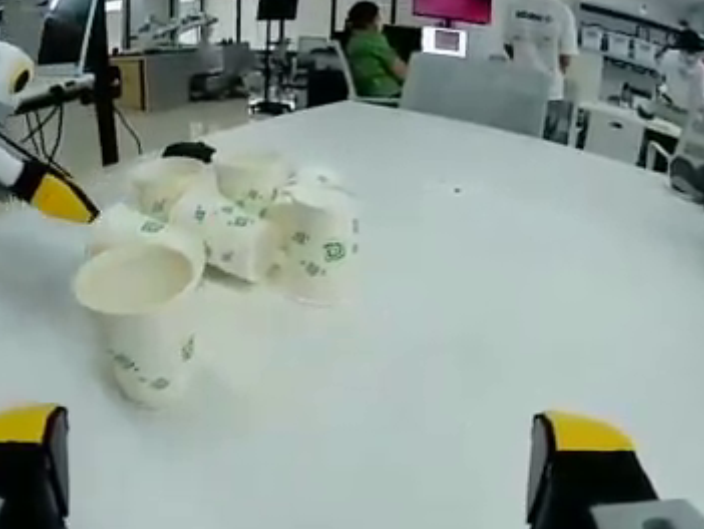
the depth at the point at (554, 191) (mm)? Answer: 532 millimetres.
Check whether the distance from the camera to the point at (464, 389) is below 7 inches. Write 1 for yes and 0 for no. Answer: 0
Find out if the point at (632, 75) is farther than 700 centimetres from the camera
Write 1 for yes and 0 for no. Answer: 0
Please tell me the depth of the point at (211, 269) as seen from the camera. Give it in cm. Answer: 33.2 centimetres.
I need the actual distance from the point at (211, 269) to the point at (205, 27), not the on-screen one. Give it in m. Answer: 4.508 metres.
